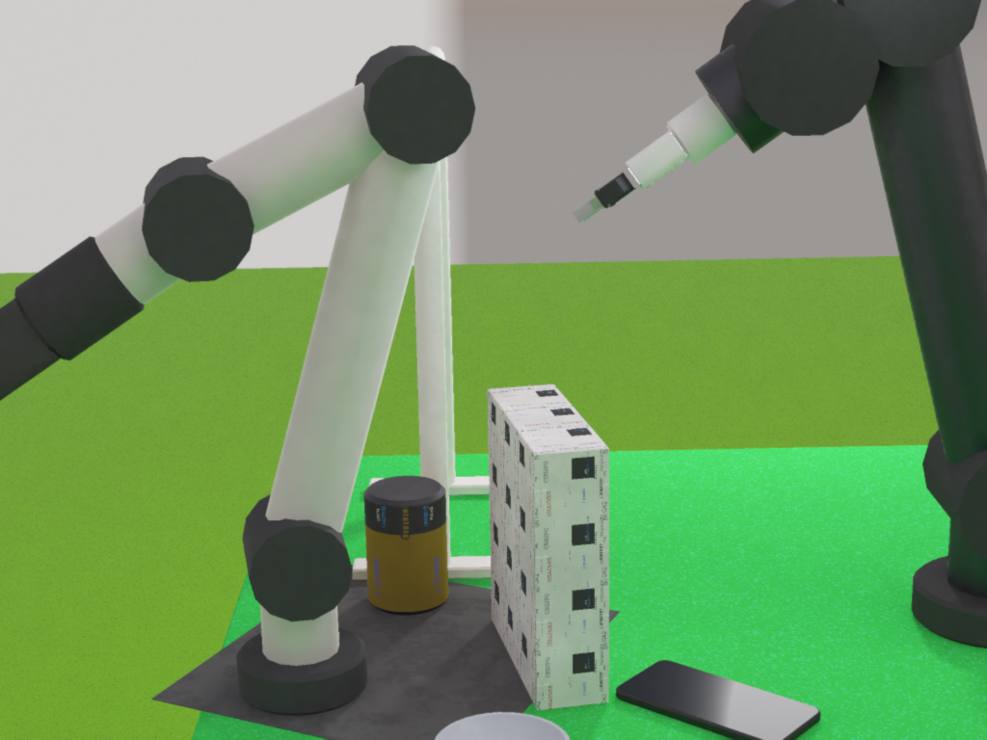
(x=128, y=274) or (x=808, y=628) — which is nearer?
(x=128, y=274)

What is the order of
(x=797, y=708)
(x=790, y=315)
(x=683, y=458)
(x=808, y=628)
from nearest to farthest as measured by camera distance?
1. (x=797, y=708)
2. (x=808, y=628)
3. (x=683, y=458)
4. (x=790, y=315)

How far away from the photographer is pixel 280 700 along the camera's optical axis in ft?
4.402

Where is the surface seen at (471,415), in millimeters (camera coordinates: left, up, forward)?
(54, -114, 4223)

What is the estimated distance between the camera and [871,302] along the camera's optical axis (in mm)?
5278

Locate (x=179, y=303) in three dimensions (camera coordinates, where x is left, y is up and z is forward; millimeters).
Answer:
(1003, 214, 5424)

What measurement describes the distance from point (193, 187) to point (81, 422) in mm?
3116

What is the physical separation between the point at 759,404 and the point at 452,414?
8.420ft

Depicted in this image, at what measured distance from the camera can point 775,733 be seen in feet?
4.237

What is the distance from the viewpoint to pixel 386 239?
1.277 meters

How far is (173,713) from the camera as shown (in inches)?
107.37

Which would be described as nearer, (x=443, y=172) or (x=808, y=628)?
(x=808, y=628)

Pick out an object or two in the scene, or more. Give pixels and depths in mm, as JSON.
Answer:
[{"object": "phone", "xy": [717, 703], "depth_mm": 1340}]

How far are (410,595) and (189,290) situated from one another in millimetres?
4200

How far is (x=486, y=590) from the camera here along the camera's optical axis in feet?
5.188

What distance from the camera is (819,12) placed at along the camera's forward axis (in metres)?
1.297

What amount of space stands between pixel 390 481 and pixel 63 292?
410mm

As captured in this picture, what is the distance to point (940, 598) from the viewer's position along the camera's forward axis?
1462mm
